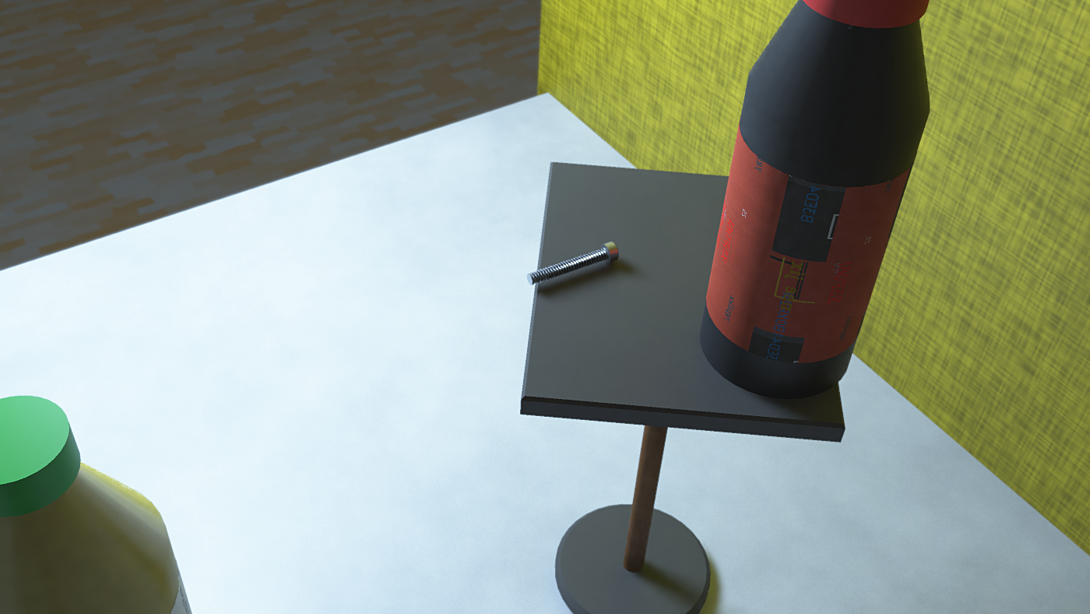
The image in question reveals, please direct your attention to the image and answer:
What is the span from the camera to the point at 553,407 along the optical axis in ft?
1.08

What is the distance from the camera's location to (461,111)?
6.866 feet

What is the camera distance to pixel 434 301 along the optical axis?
599 mm

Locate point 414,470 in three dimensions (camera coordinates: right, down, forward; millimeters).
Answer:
(-59, 73, 518)

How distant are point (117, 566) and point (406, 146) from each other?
42.0 centimetres

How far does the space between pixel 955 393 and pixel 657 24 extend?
250mm

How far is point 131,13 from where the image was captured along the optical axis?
229.5cm

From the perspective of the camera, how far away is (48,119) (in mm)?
2016

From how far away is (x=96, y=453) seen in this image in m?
0.52

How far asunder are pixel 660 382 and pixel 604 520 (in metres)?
0.17

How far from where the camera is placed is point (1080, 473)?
0.49 metres

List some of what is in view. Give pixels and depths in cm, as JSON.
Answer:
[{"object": "bolt", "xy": [575, 263], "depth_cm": 36.5}]

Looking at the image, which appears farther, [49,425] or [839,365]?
[839,365]

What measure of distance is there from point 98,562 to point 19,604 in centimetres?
2.2

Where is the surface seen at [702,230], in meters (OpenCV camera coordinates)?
(0.053, -0.026, 0.387)

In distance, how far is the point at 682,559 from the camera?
479mm

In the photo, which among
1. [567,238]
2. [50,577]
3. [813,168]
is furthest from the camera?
[567,238]

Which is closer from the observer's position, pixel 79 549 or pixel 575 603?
pixel 79 549
